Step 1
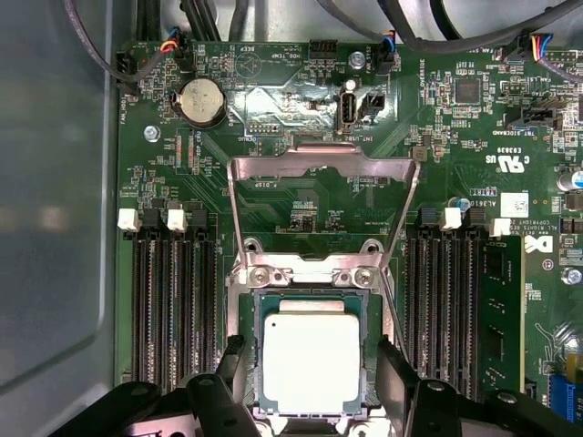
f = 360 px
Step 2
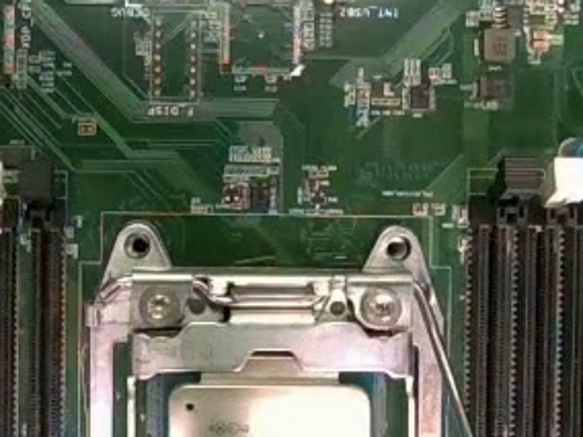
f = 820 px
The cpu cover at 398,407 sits 17.7cm from the camera.
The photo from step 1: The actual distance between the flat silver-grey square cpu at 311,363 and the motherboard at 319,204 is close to 7.0cm.
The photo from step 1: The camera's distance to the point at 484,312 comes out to 15.6cm.
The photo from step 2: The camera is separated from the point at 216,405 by 16.6cm.
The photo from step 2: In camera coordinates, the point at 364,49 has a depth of 18.0cm.
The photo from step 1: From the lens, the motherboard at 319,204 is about 16.6cm away.
